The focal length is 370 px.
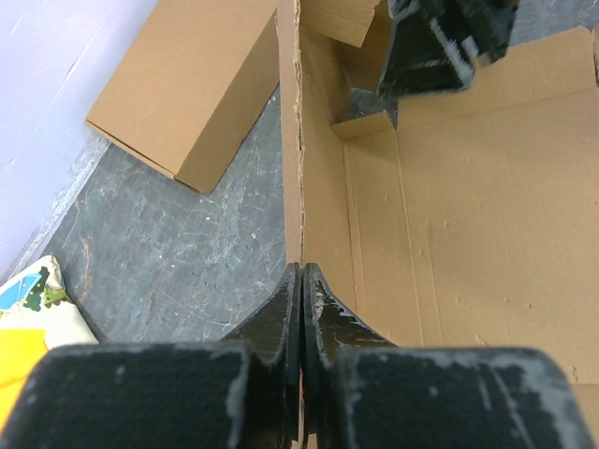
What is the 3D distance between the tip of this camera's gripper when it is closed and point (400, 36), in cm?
17.7

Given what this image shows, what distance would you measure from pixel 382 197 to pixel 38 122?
1.429 feet

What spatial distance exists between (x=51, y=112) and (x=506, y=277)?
55.2cm

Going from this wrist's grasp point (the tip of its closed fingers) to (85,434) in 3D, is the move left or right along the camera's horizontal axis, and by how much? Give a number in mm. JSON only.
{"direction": "left", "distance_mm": 16}

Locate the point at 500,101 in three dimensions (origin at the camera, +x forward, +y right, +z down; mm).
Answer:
(327, 176, -111)

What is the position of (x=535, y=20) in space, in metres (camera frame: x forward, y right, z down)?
(0.360, 0.230, -0.203)

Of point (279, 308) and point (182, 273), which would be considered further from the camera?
point (182, 273)

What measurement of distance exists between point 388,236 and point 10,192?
1.585 feet

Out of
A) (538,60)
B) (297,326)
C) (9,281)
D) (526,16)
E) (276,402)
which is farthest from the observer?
(9,281)

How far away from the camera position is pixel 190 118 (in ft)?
1.330

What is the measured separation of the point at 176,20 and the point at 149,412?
519mm

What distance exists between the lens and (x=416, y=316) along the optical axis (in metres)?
0.332

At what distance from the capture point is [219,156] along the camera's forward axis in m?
0.431

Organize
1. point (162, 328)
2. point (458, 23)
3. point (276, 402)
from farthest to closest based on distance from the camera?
1. point (162, 328)
2. point (458, 23)
3. point (276, 402)

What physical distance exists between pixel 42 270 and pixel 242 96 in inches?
13.64

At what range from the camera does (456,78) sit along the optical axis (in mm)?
235

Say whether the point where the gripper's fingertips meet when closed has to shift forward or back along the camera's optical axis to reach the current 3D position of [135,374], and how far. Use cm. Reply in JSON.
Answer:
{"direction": "back", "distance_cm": 11.6}

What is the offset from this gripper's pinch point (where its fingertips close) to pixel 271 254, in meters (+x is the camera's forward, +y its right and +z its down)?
(0.253, -0.034, 0.015)

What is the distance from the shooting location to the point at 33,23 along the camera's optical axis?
40.7 cm

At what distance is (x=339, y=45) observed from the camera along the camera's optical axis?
355 millimetres

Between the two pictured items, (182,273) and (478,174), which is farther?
(182,273)

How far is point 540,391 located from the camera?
1.24 inches

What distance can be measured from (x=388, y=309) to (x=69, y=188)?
47.7 centimetres

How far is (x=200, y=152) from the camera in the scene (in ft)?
1.337

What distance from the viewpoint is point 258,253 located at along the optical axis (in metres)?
0.408

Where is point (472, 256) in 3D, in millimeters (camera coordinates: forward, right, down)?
(322, 148, 29)

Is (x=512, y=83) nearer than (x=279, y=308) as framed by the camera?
No
